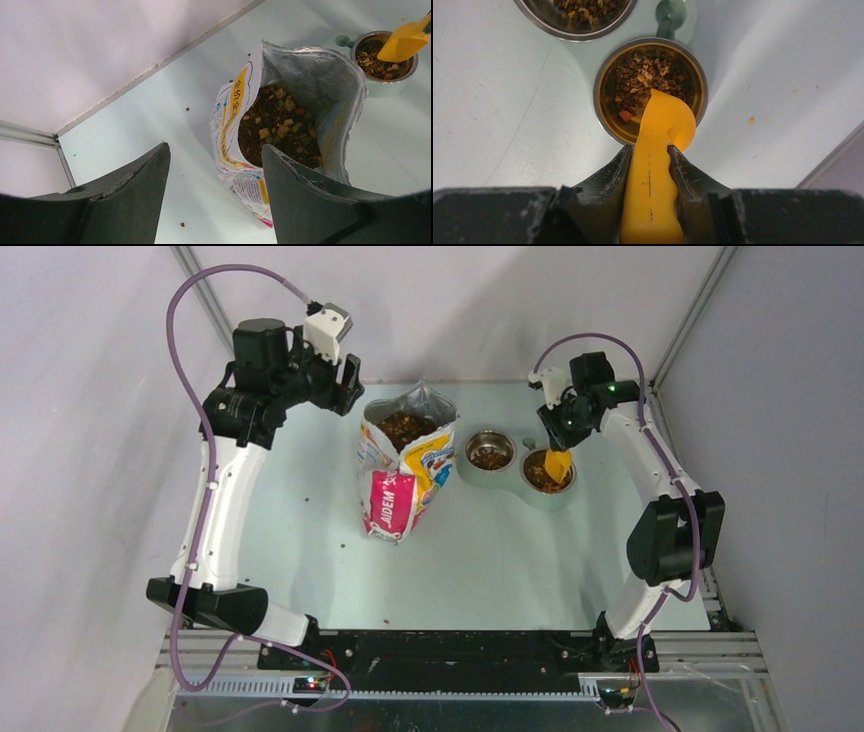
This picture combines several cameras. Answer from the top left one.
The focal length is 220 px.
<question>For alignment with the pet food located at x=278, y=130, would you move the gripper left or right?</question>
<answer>right</answer>
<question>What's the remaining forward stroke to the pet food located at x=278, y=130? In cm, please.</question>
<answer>17.5</answer>
